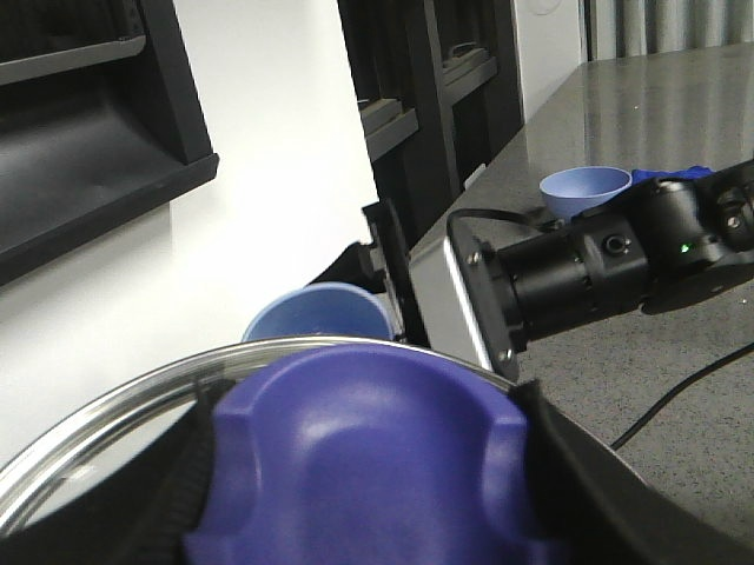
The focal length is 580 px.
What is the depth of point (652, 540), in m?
0.062
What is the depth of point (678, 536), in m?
0.063
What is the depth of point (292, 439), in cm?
9.2
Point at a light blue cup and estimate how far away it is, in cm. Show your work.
Position in the image: (571, 191)
Edges: (545, 204), (617, 168)
Apparent size = sqrt((617 - 545)^2 + (204 - 168)^2) = 80 px
True size ≈ 13.8 cm
Distance from the camera = focal length * true size / apparent size = 580 * 13.8 / 80 = 100.0 cm
